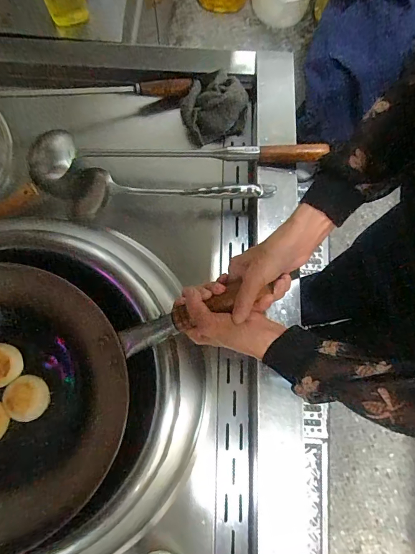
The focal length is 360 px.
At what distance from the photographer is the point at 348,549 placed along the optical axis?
3.819 feet

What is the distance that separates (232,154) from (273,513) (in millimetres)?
1166

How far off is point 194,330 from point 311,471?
1.040 metres

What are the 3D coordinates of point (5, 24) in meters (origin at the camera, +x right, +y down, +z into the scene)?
(-0.364, -0.455, 0.651)

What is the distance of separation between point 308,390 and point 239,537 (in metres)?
0.306

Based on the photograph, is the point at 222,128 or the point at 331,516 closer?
the point at 222,128

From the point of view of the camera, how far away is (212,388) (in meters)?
0.578

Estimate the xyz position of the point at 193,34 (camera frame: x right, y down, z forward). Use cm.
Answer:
(-6.3, -109.1, 162.7)

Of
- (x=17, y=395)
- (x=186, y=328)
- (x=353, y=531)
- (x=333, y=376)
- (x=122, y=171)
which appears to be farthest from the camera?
(x=353, y=531)

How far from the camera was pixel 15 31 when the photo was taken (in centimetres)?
65.3

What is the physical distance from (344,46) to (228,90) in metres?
0.615

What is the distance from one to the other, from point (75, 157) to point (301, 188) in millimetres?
377

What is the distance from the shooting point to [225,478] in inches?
22.05

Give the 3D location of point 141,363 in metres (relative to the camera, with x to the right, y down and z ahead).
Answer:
(-0.092, 0.120, 0.504)

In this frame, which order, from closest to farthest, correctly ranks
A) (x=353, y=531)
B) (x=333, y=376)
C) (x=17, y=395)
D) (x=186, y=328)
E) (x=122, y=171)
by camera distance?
1. (x=333, y=376)
2. (x=186, y=328)
3. (x=17, y=395)
4. (x=122, y=171)
5. (x=353, y=531)

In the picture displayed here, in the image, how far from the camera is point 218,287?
0.459m

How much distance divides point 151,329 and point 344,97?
964 mm

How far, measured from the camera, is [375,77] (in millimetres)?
1032

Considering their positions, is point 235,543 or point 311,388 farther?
point 235,543

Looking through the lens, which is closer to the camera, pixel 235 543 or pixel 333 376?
pixel 333 376

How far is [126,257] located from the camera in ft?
1.833

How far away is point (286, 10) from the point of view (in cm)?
149.6

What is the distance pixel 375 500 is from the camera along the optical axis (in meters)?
1.216
